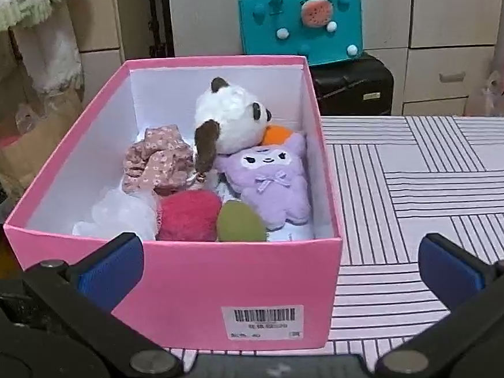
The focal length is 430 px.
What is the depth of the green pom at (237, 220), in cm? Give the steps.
Real span ≈ 3.5 cm
Endpoints: (217, 220), (260, 220)
Span in the image = 260 - 217 = 43 px
Distance = focal length · real span / span in the image = 430 · 3.5 / 43 = 35.0 cm
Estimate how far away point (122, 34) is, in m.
1.19
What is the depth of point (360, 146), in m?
0.50
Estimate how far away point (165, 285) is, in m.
0.23
